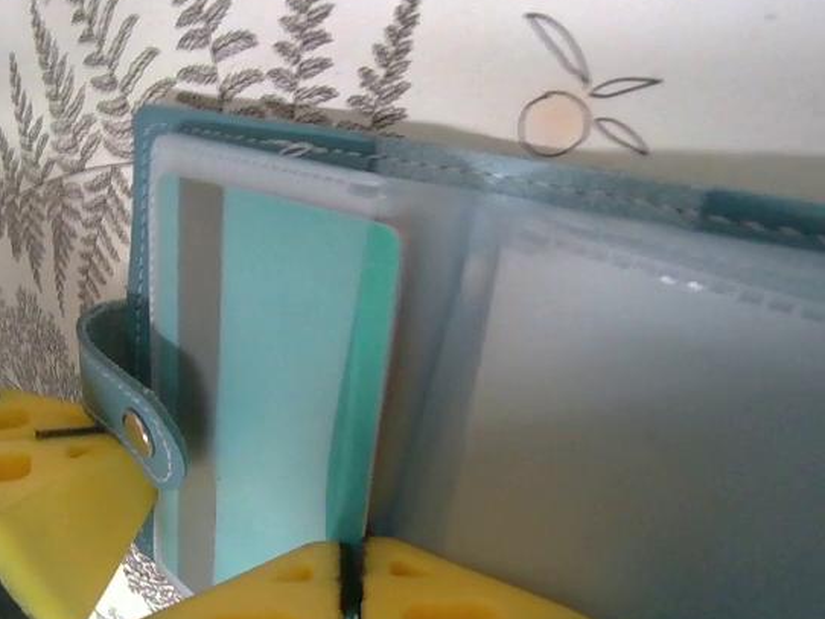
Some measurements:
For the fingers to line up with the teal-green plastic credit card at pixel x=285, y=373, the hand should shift 1.0 cm to the left.
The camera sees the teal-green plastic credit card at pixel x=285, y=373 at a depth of 9.2 cm.
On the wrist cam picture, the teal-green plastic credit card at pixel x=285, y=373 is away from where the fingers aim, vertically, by 2.8 cm up.
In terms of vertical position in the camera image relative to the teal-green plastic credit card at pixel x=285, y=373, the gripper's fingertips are further down.
